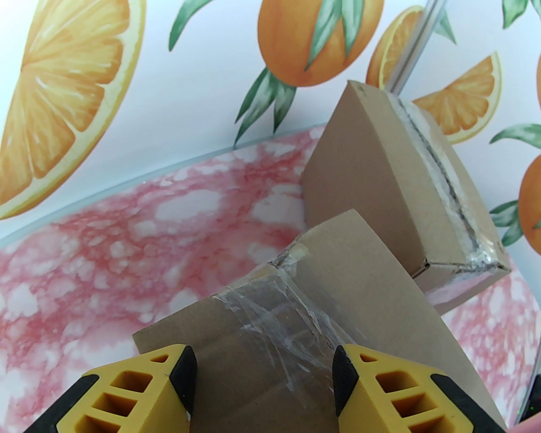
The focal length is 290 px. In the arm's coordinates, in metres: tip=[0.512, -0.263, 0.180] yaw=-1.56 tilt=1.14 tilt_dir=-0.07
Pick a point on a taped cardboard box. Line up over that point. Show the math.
Taped cardboard box: at (263, 338)
Spot straight below the gripper: (244, 353)
Error right in the image: about 0.008 m
Error up in the image: about 0.006 m
Image right, in the arm's axes = (cos(yaw), sin(yaw)) = (cos(-1.56), sin(-1.56)) = (0.011, -1.000)
Image up, in the arm's axes = (-sin(yaw), cos(yaw)) = (1.000, 0.011)
Move = error right * image right + error up * image up = 0.008 * (0.011, -1.000) + 0.006 * (1.000, 0.011) = (0.006, -0.008) m
Target = tip + move = (0.512, -0.263) + (0.006, -0.008) = (0.518, -0.271) m
Distance to move = sqrt(0.006^2 + (-0.008)^2) = 0.010 m
Lined up before moving (within 0.02 m)? 0.010 < 0.02, so yes
